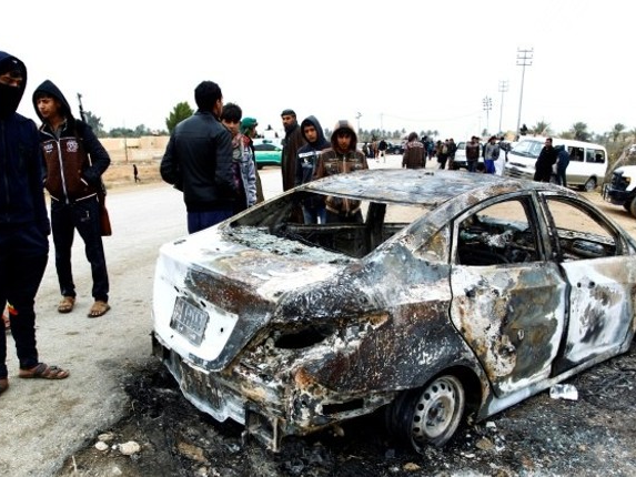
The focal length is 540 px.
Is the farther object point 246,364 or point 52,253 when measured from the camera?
point 52,253

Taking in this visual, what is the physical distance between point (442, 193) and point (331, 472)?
5.24ft

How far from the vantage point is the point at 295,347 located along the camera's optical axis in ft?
7.54

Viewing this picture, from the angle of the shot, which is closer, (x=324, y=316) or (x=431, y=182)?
(x=324, y=316)

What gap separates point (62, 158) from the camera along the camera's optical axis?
4.20m

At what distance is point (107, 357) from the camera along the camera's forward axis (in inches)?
145

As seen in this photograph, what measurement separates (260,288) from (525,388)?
5.91 ft

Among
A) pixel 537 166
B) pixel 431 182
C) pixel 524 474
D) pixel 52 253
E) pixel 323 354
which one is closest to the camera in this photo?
pixel 323 354

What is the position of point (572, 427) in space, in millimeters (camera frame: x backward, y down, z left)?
(-3119, 1097, -1474)

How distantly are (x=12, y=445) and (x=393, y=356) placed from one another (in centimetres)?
195

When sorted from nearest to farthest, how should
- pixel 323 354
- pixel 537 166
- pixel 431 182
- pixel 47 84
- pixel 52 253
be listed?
pixel 323 354, pixel 431 182, pixel 47 84, pixel 52 253, pixel 537 166

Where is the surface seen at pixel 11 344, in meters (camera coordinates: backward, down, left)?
(-3.87, 0.77, 2.21)

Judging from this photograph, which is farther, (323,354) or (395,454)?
(395,454)

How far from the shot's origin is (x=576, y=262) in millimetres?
3338

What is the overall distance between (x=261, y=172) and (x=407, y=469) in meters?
23.4

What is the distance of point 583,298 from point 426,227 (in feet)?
4.33

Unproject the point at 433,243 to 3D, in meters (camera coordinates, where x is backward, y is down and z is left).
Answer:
(-2.71, 0.03, -0.58)

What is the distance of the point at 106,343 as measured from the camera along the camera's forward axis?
12.9ft

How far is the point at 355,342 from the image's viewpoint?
232 centimetres

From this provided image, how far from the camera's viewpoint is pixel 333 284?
7.76 feet

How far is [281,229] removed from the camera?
3721mm

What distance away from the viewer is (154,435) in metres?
2.79

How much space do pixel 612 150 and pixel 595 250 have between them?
3482cm
